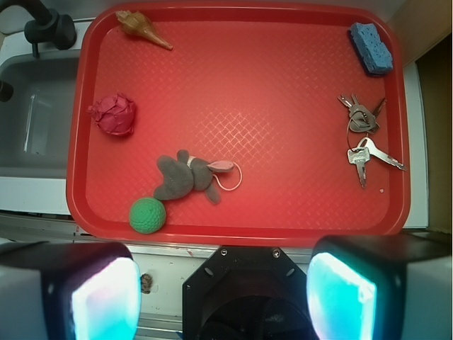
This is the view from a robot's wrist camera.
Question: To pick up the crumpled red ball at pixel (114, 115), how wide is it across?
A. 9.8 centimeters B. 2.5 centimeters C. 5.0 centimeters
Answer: C

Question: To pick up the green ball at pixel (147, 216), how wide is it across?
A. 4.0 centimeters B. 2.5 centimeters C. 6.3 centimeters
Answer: A

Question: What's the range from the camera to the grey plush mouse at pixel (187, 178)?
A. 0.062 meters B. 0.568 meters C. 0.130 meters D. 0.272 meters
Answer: D

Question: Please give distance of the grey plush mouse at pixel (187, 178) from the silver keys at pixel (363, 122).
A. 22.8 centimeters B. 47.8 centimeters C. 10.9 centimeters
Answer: A

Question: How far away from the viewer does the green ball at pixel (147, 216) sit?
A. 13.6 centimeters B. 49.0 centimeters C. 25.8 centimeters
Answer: C

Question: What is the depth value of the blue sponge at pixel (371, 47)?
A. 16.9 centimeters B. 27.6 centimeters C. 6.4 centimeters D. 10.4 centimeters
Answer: B

